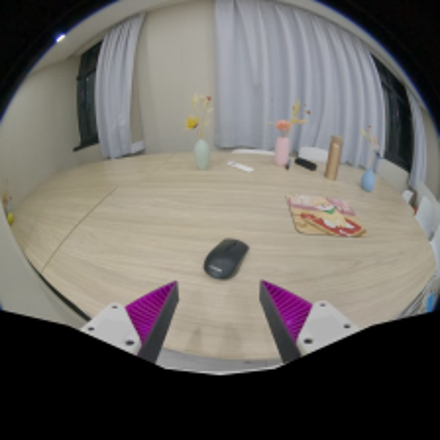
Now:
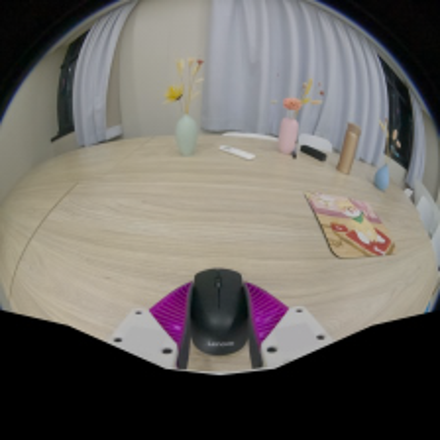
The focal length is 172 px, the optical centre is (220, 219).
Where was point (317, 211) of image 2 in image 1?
[292, 205]
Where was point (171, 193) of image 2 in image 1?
[192, 195]
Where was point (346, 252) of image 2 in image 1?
[309, 230]
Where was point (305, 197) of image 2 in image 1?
[285, 197]
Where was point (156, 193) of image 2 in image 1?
[181, 195]
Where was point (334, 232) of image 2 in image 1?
[302, 219]
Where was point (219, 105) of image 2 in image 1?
[229, 124]
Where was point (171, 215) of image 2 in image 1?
[192, 207]
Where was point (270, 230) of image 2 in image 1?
[253, 216]
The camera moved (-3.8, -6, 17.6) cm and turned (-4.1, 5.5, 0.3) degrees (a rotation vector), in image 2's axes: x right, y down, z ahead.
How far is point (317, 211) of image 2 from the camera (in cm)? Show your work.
Same point in image 1: (292, 205)
Lens distortion: too large to triangulate
Depth by eye ≈ 32.7 cm
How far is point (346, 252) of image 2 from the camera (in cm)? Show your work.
Same point in image 1: (309, 230)
Lens distortion: too large to triangulate
Depth by eye ≈ 24.0 cm
